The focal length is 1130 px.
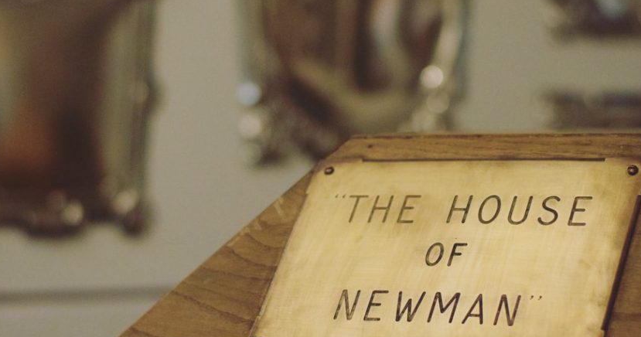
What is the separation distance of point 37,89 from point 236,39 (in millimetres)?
635

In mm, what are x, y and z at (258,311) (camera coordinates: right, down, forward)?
(-75, 173, 1375)

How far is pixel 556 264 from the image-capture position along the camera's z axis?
125 cm

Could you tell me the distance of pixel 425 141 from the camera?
146 centimetres

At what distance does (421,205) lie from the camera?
1.39 m

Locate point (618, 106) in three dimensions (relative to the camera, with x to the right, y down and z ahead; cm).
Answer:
(97, -20, 366)

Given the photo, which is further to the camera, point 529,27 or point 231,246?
point 529,27

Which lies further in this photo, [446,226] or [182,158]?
[182,158]

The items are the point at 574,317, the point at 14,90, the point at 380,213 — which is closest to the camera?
the point at 574,317

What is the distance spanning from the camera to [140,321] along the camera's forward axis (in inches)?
56.9

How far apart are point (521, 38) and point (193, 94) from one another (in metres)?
1.07

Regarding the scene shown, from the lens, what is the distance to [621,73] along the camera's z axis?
3.67 metres

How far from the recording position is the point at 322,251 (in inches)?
55.2

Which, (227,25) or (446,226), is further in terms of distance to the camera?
(227,25)

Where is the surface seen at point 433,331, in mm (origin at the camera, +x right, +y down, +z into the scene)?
(126, 181, 1260)

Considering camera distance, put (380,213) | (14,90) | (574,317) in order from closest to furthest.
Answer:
(574,317) < (380,213) < (14,90)

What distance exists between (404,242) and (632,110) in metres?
2.49

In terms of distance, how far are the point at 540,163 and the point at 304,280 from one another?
0.32m

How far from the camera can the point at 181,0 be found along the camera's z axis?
11.8ft

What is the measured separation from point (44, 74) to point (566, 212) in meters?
2.52

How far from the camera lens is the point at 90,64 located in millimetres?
3542

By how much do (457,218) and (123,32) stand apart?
2.37 meters

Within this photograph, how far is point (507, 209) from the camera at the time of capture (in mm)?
1327
